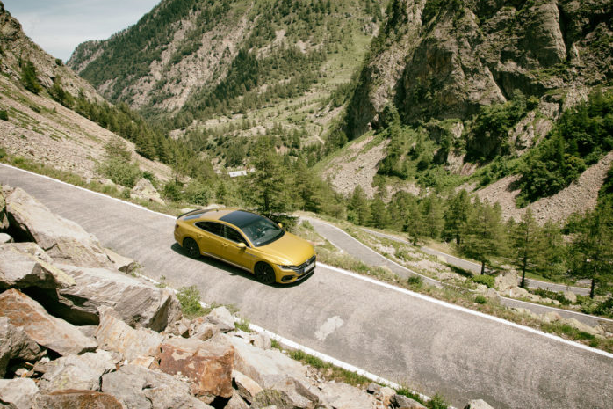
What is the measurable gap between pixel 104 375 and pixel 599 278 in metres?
39.0

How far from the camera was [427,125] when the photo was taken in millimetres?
67431

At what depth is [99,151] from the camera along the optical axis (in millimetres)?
35340

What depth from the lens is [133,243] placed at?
10.3 m

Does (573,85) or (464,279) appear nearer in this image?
(464,279)

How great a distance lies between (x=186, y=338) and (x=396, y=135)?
241 feet

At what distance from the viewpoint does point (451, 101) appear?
6329 cm

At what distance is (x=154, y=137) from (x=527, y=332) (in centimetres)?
8540

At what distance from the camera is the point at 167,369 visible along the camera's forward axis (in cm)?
431

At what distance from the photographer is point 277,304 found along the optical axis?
7.90 metres

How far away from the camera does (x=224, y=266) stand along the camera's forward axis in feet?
31.2

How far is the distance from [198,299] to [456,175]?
2409 inches

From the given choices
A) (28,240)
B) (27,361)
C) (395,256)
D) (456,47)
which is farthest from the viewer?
(456,47)

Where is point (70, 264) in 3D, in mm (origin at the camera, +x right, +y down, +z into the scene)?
(-5195, 1309, 6142)

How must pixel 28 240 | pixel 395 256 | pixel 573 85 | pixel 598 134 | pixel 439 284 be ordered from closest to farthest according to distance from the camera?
pixel 28 240, pixel 439 284, pixel 395 256, pixel 598 134, pixel 573 85

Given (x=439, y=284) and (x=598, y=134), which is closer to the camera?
(x=439, y=284)

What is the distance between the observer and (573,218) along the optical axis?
124ft

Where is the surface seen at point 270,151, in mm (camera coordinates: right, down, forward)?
(-2340, -3363, 17859)

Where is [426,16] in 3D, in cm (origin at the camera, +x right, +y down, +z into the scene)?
(3103, -4887, 7308)

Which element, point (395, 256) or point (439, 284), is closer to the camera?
point (439, 284)

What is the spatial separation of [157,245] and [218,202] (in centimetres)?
1726

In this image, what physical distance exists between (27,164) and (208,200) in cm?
1177

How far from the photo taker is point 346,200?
217ft
